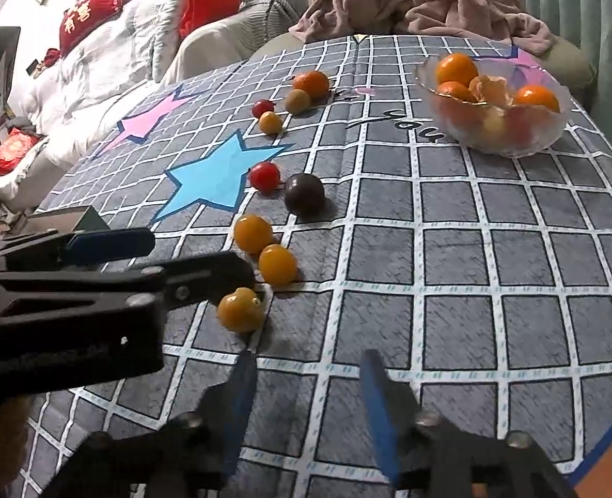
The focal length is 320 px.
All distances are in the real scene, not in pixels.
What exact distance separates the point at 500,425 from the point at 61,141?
76.55 inches

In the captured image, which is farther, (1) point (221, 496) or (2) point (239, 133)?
(2) point (239, 133)

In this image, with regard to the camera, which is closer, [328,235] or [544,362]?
[544,362]

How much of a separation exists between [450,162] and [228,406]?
203 millimetres

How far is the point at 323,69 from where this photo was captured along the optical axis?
0.39 metres

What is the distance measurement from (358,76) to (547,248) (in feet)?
0.95

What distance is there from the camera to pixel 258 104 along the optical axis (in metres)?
0.30

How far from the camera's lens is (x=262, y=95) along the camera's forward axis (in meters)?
0.36

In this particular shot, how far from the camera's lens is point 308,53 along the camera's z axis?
0.46 m

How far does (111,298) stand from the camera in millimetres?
69

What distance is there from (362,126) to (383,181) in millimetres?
78

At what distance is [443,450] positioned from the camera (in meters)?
0.06

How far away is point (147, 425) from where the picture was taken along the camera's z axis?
0.13 meters

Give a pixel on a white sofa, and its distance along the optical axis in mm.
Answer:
(107, 61), 1422 mm

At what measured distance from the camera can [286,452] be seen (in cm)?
11.0

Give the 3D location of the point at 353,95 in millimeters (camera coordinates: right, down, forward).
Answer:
(49, -161, 303)

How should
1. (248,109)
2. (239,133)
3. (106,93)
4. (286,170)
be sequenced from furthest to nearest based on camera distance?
(106,93), (248,109), (239,133), (286,170)

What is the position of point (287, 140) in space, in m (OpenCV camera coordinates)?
(-0.016, -0.096, 0.269)
